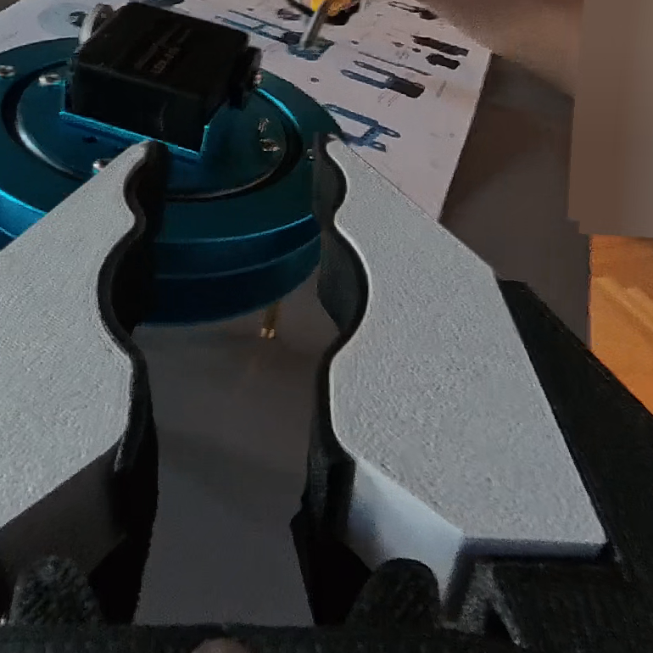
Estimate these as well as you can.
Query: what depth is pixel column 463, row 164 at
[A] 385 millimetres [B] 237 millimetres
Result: [A]
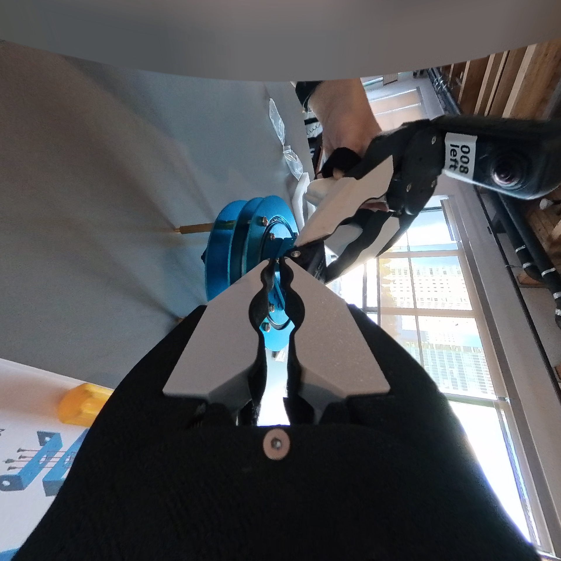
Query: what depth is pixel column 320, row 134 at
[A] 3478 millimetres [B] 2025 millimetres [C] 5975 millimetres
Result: [B]
